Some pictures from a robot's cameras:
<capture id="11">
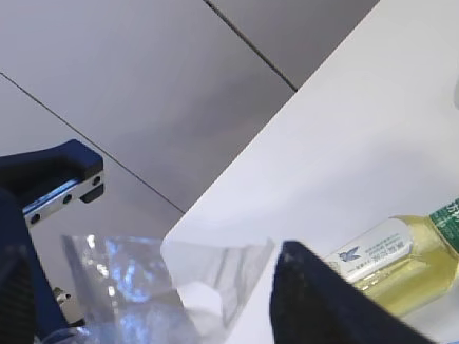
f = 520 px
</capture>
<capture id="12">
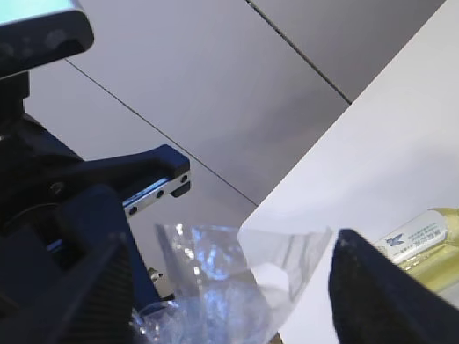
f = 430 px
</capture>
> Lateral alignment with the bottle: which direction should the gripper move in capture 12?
right
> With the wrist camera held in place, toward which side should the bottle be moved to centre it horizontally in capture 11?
left
